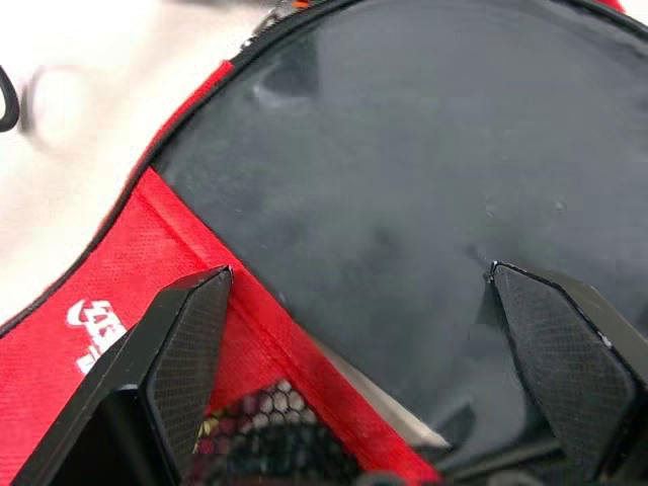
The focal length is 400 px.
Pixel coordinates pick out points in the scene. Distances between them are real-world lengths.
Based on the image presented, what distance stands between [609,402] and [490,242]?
0.050m

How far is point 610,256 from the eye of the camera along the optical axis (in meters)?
0.107

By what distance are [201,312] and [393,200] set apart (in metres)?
0.060

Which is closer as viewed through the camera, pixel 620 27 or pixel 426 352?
pixel 426 352

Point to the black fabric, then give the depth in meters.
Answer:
[404, 152], 0.118 meters

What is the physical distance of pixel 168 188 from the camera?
115 millimetres

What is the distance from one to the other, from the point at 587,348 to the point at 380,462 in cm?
4.6

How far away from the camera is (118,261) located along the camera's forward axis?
0.360 ft

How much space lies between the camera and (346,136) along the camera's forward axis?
0.407 ft

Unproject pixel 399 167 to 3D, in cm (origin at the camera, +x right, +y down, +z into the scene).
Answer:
(2.3, -2.2, 11.6)

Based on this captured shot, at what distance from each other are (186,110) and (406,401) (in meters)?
0.104

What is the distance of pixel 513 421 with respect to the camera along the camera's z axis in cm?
8.9

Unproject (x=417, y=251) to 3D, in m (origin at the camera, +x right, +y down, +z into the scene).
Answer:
(0.026, 0.002, 0.106)

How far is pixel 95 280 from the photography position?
0.109 metres

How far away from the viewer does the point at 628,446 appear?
0.059m

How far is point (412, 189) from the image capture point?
0.369ft

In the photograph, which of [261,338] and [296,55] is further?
[296,55]

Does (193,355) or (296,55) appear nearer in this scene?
(193,355)
